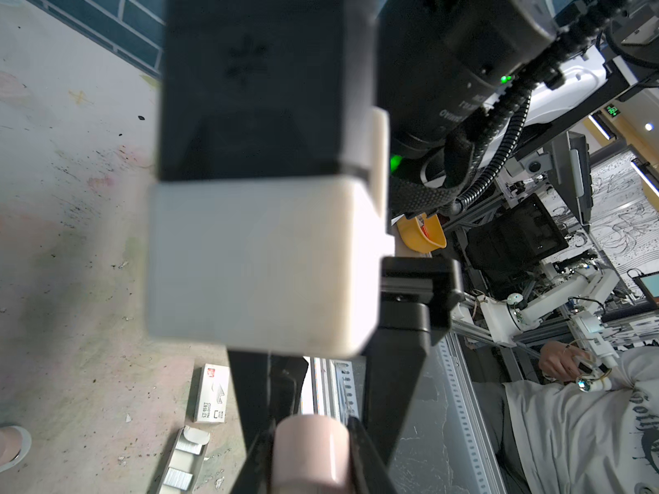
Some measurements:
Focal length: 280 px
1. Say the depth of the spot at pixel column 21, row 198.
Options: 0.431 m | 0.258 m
0.258 m
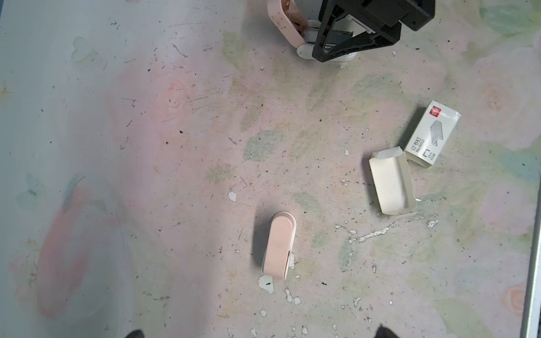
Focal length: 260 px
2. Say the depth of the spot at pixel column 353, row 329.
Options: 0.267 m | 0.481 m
0.267 m
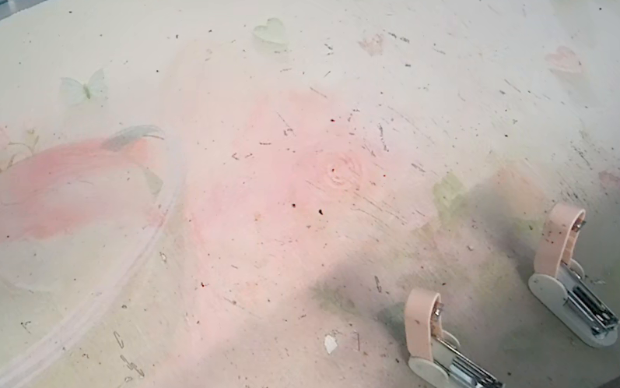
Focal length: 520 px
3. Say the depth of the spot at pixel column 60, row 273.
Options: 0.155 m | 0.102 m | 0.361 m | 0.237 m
0.361 m
